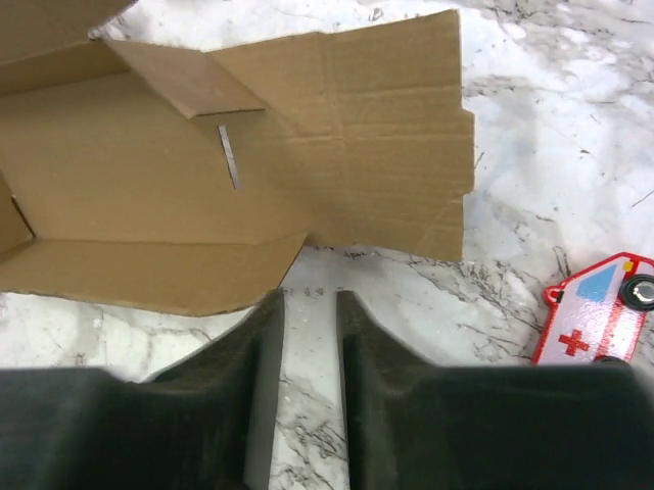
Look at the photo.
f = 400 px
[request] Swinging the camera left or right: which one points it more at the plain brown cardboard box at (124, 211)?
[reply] left
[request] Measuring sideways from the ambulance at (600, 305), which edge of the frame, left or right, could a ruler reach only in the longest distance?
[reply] left
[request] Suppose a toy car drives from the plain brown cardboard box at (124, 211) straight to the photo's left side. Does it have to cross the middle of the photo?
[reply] no
